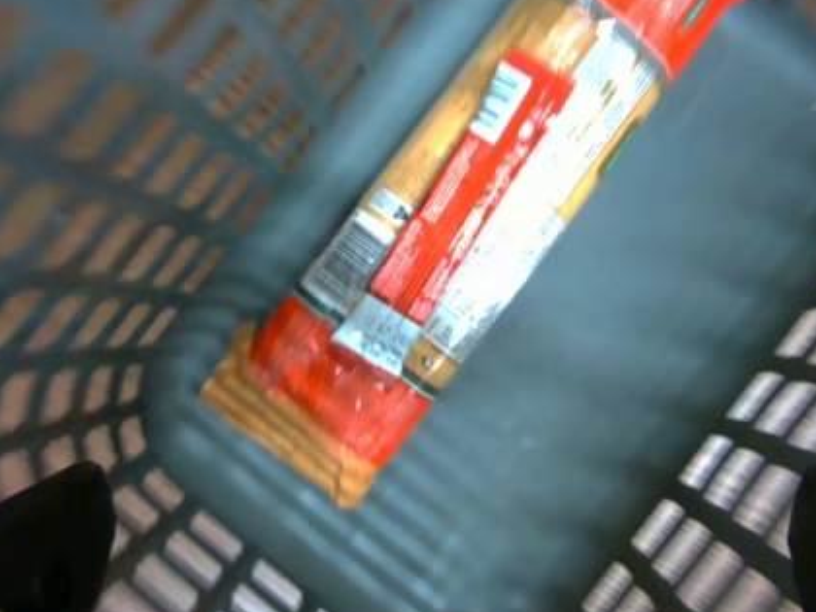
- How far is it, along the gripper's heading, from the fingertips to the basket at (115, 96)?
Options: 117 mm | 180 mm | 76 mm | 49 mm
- 117 mm
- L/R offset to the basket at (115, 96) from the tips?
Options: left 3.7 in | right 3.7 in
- left 3.7 in
